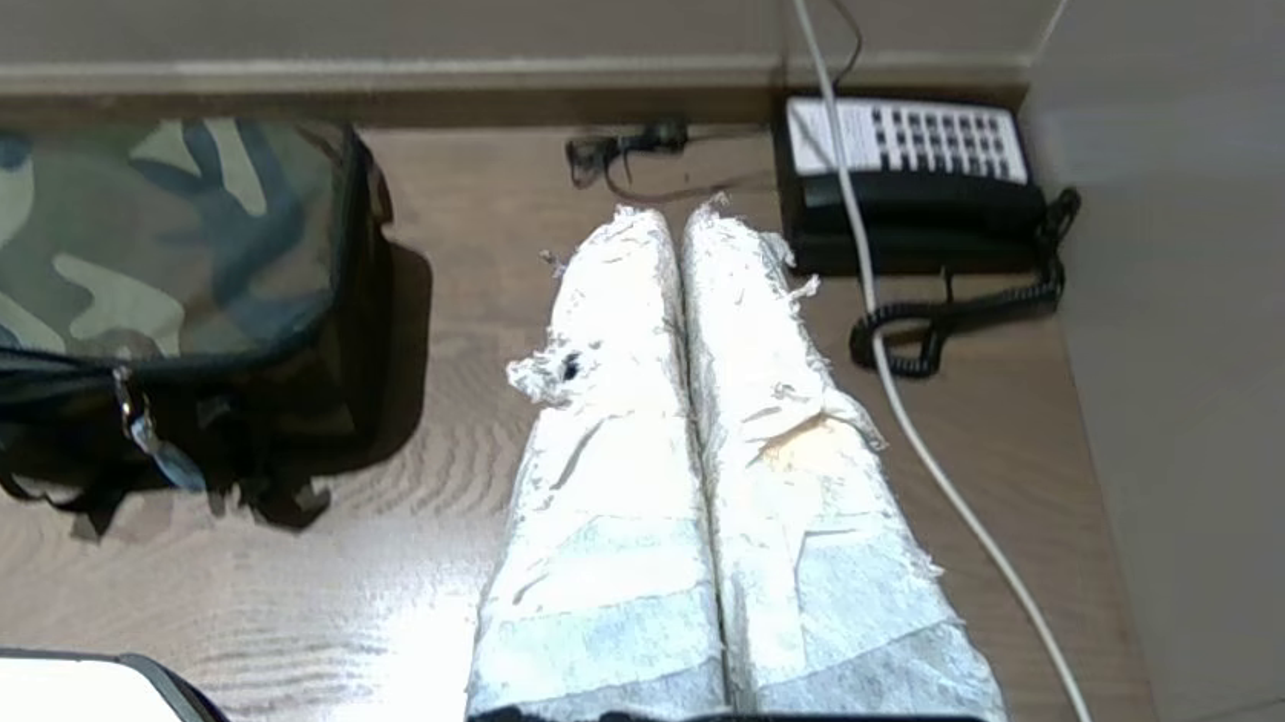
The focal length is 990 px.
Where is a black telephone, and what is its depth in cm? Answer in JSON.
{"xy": [963, 218], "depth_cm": 79.0}
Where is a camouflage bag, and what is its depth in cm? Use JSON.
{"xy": [118, 302], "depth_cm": 63.1}
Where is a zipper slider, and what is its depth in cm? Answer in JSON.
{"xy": [180, 471], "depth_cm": 68.7}
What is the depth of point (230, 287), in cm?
63.5
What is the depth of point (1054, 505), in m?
0.731
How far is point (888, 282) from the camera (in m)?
0.820
